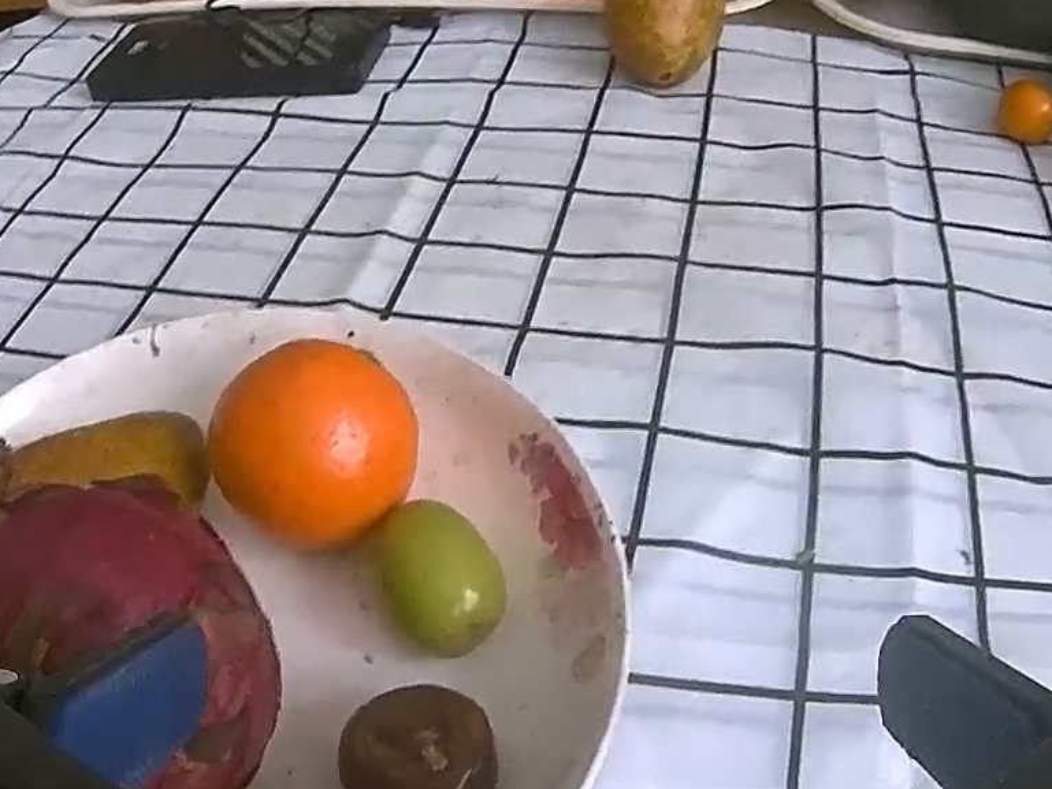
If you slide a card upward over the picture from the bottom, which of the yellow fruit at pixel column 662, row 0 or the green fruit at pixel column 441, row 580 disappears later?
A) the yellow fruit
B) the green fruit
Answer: A) the yellow fruit
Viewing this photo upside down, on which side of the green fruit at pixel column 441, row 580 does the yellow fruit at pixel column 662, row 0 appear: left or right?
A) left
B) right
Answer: A) left
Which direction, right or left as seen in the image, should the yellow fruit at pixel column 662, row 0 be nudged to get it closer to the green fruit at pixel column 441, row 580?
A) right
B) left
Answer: B) left
